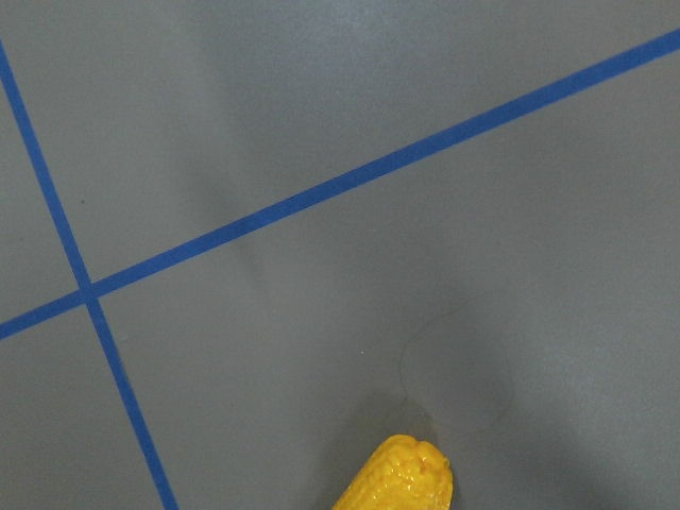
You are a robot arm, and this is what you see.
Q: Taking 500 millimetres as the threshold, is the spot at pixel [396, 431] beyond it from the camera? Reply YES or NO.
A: NO
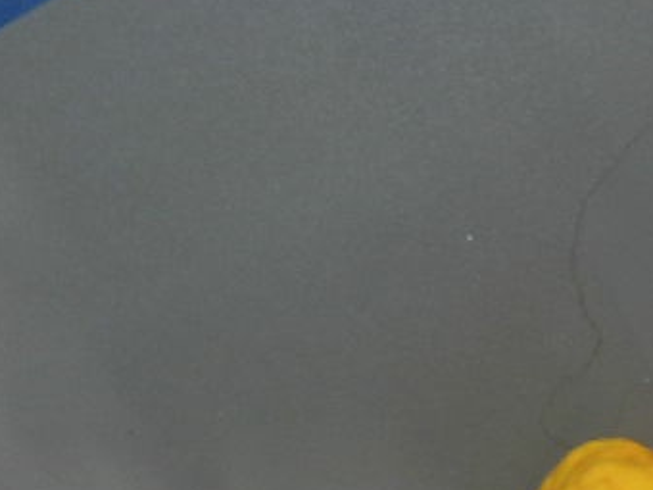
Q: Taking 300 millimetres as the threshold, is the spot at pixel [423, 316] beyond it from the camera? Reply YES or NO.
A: NO
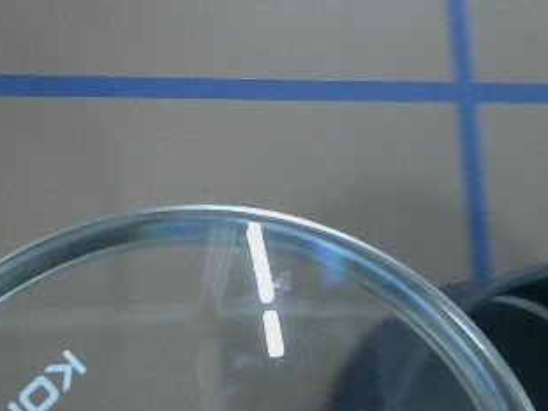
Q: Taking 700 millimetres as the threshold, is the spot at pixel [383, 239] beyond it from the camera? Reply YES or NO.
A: NO
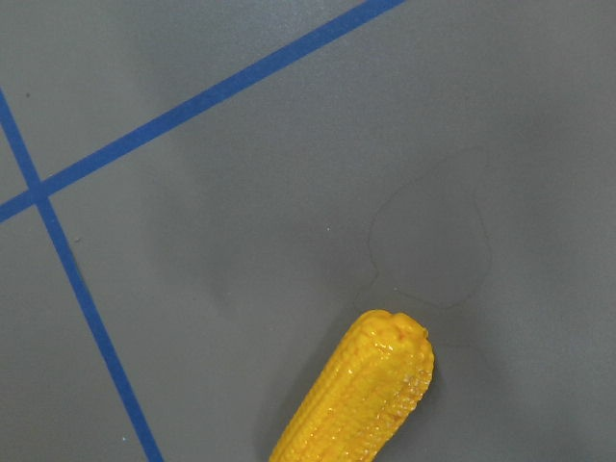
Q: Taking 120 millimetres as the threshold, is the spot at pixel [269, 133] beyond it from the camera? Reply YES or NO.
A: YES
